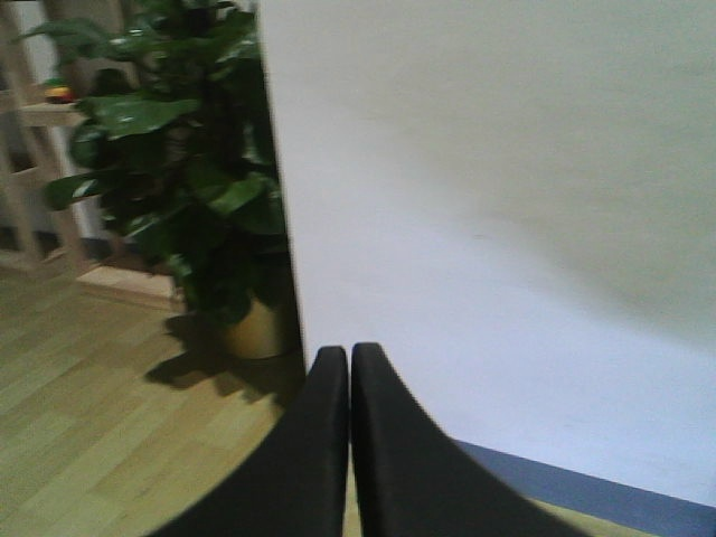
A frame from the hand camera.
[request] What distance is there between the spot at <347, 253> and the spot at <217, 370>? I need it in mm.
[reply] 810
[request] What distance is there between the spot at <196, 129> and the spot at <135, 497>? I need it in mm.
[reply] 928
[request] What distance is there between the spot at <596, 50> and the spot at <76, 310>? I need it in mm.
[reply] 2092
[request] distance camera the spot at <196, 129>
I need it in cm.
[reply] 148.1
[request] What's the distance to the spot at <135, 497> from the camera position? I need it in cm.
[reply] 134.1
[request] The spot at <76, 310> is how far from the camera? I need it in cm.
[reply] 224.2
